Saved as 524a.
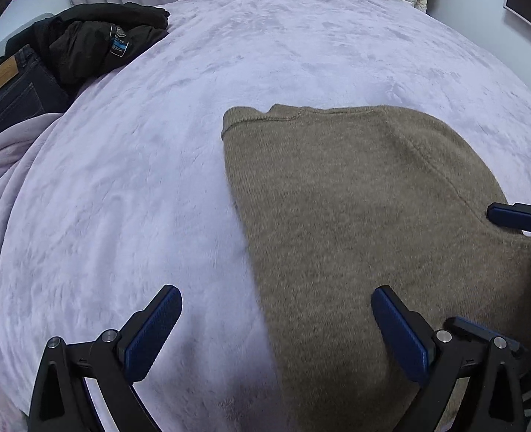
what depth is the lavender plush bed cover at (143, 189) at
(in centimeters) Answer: 20.1 centimetres.
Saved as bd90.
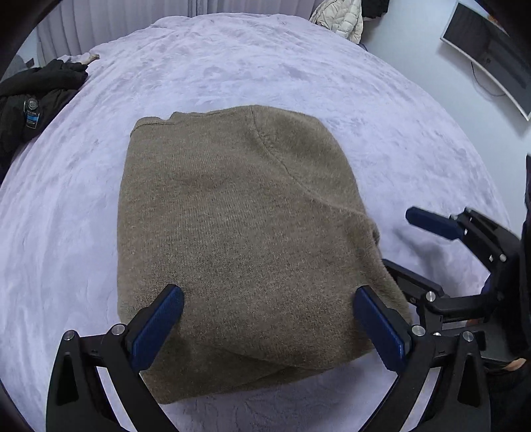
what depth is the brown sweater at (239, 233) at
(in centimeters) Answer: 13.8 centimetres.
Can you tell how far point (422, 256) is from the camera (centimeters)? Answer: 17.5 centimetres.
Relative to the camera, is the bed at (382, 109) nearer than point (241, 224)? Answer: No.
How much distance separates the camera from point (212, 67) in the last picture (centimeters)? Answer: 30.8 centimetres.
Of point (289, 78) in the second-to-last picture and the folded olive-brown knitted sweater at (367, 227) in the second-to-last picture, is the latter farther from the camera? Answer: No.
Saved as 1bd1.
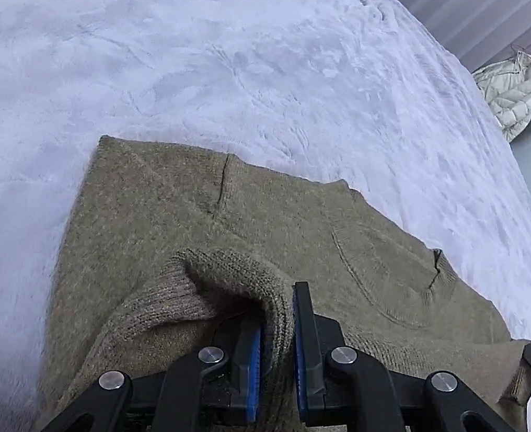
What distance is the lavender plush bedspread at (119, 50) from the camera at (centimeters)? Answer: 20.2 centimetres.
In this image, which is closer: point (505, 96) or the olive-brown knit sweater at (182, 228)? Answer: The olive-brown knit sweater at (182, 228).
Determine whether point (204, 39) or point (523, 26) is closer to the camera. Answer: Point (204, 39).
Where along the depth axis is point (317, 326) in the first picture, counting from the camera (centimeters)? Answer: 9.8 centimetres.
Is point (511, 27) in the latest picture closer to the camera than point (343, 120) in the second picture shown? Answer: No.
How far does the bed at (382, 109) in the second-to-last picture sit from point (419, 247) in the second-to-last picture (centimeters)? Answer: 27.8 centimetres.
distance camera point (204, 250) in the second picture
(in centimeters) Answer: 12.9 centimetres.
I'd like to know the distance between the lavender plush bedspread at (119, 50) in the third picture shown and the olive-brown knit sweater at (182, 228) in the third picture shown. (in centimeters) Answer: 15.4 centimetres.
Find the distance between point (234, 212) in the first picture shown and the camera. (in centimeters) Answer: 17.6 centimetres.
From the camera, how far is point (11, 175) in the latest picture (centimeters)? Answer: 12.5 centimetres.
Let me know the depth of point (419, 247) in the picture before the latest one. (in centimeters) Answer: 17.9 centimetres.
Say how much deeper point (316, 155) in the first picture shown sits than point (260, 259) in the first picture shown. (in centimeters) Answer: 3.7 centimetres.
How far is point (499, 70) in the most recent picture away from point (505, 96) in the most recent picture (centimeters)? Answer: 20.8 centimetres.
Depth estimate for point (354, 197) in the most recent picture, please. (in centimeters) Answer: 25.0 centimetres.
